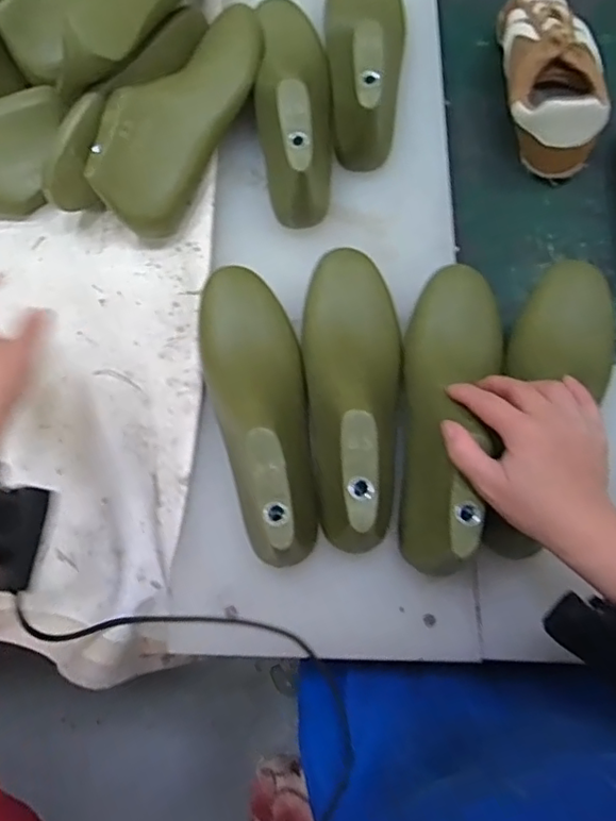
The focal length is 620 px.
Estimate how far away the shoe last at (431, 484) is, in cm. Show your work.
Endpoints: (453, 264), (447, 574)
Real span ≈ 24.1 cm
Span in pixels = √((453 − 447)² + (574 − 264)²) = 310 px
Depth = focal length × real span / span in pixels = 620 × 24.1 / 310 = 48.2 cm
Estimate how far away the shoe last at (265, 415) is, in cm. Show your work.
Endpoints: (232, 265), (292, 564)
Real span ≈ 24.4 cm
Span in pixels = √((292 − 232)² + (564 − 265)²) = 305 px
Depth = focal length × real span / span in pixels = 620 × 24.4 / 305 = 49.6 cm
